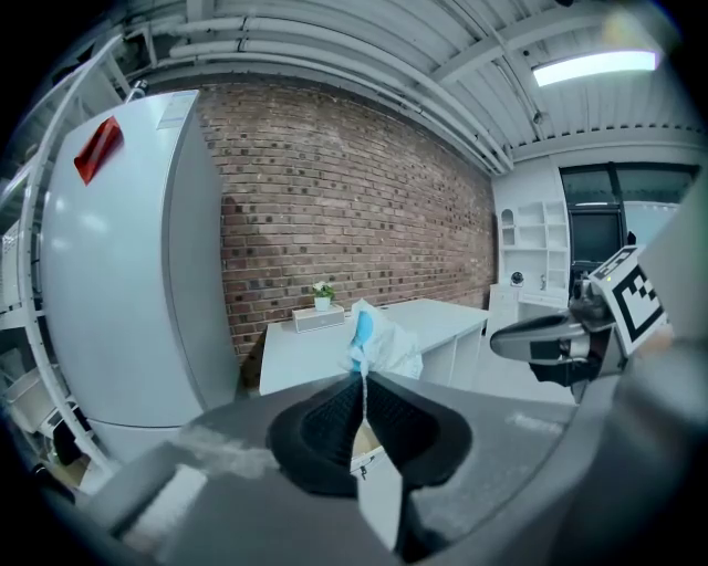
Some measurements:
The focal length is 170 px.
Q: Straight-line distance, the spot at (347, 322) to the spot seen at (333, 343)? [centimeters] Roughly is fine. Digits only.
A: 23
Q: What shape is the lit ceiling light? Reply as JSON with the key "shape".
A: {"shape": "rectangle"}
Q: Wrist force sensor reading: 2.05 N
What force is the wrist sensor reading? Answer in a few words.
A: 2.05 N
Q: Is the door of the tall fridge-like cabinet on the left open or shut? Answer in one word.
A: Shut
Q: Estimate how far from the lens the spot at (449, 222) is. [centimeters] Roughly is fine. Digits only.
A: 150
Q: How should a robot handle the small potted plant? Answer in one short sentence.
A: Grip it gently by the pot and keep it upright.
